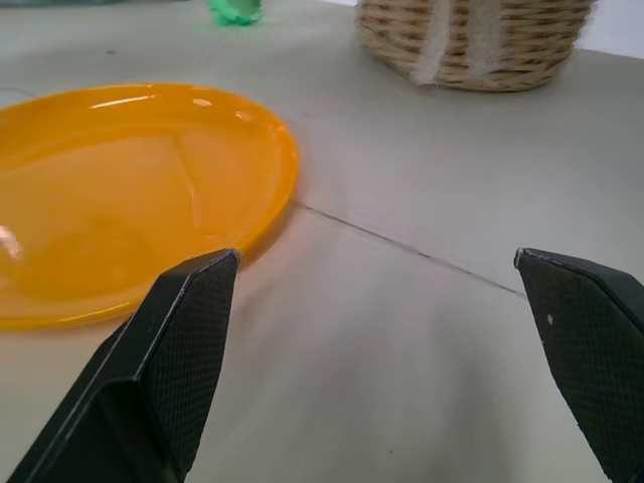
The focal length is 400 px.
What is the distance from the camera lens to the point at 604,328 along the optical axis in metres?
0.07

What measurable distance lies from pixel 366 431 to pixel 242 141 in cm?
19.1

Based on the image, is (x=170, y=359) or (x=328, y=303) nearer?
(x=170, y=359)

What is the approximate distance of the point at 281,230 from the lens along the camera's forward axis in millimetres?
201

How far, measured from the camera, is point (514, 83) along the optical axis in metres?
0.33

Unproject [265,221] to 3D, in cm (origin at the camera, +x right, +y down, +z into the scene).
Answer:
(-2.4, -0.9, 18.4)

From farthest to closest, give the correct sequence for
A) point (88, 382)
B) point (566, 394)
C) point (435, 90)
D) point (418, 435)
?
point (435, 90), point (418, 435), point (566, 394), point (88, 382)

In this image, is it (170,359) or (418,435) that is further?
(418,435)

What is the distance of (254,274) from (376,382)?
2.86 inches

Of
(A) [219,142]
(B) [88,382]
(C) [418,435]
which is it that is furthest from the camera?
(A) [219,142]

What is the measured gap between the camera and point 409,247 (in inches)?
7.65

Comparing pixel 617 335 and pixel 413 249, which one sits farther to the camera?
pixel 413 249

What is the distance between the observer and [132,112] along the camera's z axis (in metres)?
0.28

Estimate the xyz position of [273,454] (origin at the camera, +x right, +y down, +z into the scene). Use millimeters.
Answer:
(-13, 64, 119)

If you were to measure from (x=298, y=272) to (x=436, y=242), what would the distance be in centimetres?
7.1

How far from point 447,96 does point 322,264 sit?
0.23m

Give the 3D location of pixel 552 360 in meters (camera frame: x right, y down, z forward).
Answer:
(0.052, 0.026, 0.086)

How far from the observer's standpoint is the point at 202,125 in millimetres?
273

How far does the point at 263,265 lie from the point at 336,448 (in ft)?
0.28

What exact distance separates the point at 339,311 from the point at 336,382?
33 mm

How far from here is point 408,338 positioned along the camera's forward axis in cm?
15.2

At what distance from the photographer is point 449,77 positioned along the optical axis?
1.083 ft

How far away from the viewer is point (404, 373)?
14.1 cm
